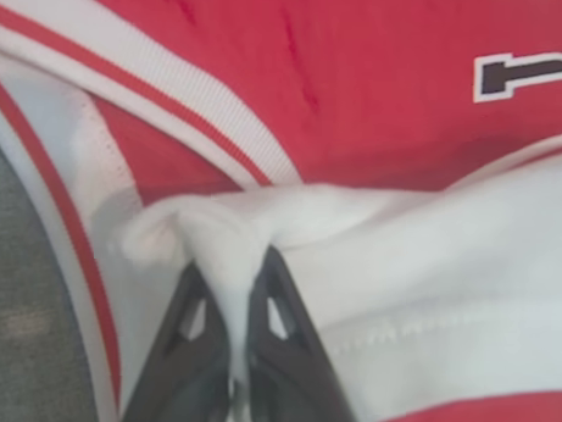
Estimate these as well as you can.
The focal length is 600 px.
Could you figure out which of the spot at (x=502, y=305) and the spot at (x=354, y=135) is farther away?
the spot at (x=354, y=135)
Report the depth value at the spot at (x=550, y=360). A rough figure will do. Don't use digits.
five inches
Ranking the white sleeve at (x=480, y=275) and the spot at (x=255, y=79) by distance from the camera, which comes out farther?
the spot at (x=255, y=79)
Depth of the spot at (x=274, y=79) from the viewer? A rough figure will do. Don't use digits.
six inches
Distance from the spot at (x=283, y=290) to the white sleeve at (x=480, y=275)? A rough figure will do. Don't use digits.
two inches
I'm checking: the spot at (x=283, y=290) further than 2.5 inches from the camera? (yes/no)
yes
Can you tell how far the spot at (x=100, y=332) is from the camera? A rough figure will do. Don't use digits.
five inches
